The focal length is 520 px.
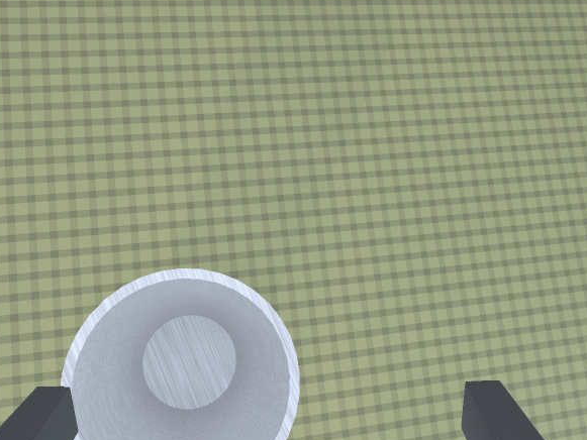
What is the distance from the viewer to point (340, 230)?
0.846 feet

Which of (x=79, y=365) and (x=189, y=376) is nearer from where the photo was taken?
(x=79, y=365)

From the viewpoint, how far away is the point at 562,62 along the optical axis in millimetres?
300

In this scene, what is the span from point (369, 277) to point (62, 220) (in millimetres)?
147

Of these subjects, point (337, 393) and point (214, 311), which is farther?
point (337, 393)

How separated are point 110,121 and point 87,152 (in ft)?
0.061

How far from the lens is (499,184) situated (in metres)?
0.278

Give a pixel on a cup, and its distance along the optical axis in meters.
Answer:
(182, 376), 0.228 meters

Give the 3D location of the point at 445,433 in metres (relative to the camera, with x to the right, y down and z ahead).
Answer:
(0.073, 0.103, 0.248)

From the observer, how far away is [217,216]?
0.248 meters

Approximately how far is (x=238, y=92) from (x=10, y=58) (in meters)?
0.108

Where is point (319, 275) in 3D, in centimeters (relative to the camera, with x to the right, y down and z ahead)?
(1.3, 2.7, 25.2)

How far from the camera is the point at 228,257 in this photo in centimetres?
24.6

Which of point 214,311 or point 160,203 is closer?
point 214,311

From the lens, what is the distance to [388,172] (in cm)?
26.8

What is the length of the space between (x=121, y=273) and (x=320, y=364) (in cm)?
10.1

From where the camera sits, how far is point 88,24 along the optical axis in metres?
0.255

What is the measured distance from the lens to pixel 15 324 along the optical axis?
8.82 inches
